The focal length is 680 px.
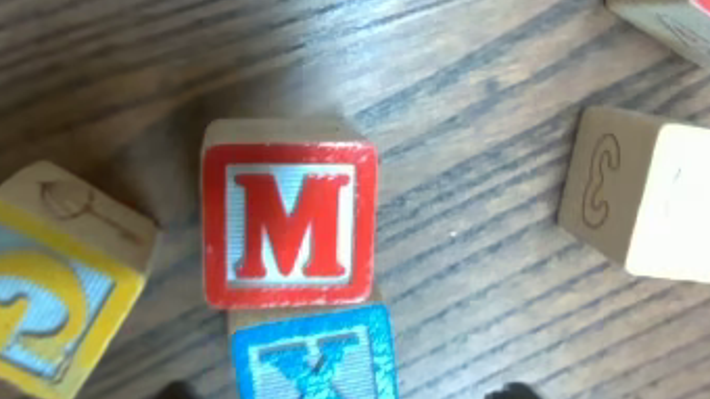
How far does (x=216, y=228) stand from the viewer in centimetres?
11.6

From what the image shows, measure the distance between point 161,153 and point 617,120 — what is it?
0.095 m

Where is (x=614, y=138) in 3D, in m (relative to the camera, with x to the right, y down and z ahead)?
(0.053, -0.012, 0.140)

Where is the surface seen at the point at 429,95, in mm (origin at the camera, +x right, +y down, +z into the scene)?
(16, -23, 148)

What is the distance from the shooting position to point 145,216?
0.144 metres

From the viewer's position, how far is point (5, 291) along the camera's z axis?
0.113 m

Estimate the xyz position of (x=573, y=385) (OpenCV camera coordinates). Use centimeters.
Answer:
(5.5, 4.7, 17.3)

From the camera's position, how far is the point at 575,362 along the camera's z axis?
172mm

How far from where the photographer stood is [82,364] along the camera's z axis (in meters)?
0.119

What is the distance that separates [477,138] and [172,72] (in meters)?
0.068

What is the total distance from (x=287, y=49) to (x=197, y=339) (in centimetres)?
6.8

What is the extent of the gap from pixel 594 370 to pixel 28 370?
13.0cm

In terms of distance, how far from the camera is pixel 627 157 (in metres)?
0.135

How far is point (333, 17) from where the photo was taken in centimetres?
14.0

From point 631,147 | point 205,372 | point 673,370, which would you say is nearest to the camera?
point 631,147

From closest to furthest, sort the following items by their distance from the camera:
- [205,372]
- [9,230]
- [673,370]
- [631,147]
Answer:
[9,230], [631,147], [205,372], [673,370]

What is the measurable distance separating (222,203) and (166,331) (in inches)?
2.01

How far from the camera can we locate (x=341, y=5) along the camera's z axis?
0.140 meters

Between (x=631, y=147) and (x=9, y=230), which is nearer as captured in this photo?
(x=9, y=230)

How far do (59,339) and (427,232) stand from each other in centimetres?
8.0

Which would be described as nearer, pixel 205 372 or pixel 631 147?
pixel 631 147

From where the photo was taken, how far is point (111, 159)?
0.140 metres

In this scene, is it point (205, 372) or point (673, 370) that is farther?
point (673, 370)
